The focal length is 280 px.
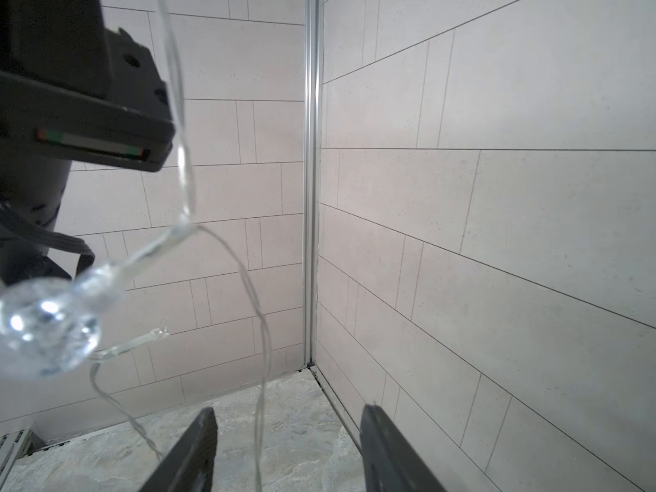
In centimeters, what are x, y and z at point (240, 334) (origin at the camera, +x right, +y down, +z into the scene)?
(-25.3, 23.7, 74.3)

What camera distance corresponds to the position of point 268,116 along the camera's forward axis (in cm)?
62.2

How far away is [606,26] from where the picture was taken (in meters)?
0.24

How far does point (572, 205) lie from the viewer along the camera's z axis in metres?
0.27

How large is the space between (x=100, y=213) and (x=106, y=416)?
51.5 cm

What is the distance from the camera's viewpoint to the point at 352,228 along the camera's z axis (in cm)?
57.1

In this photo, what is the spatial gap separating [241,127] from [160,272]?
0.37 m

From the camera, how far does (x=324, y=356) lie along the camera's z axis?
78.7cm

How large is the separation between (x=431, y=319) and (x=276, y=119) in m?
0.50

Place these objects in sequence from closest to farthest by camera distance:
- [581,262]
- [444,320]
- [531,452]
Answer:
[581,262]
[531,452]
[444,320]

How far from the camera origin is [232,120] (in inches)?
23.22

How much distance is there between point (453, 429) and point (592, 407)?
18.3 cm

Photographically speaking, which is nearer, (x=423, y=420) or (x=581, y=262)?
(x=581, y=262)

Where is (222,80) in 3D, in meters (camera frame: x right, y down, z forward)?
(-0.223, -0.317, 0.560)

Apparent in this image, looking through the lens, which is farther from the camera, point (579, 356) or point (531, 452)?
point (531, 452)

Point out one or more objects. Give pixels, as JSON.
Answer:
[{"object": "bulb", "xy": [40, 329]}]

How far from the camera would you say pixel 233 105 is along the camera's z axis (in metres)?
0.58

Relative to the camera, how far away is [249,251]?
27.16 inches
